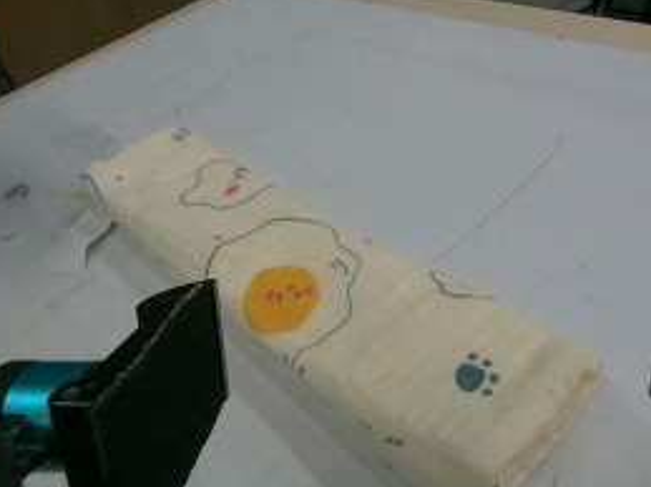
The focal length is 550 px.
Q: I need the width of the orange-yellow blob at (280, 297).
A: I'd put it at 3.2cm.
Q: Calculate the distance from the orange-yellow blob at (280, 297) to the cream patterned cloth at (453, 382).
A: Roughly 8.4cm in a straight line.
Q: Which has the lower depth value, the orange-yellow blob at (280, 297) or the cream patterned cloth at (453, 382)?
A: Closer: the cream patterned cloth
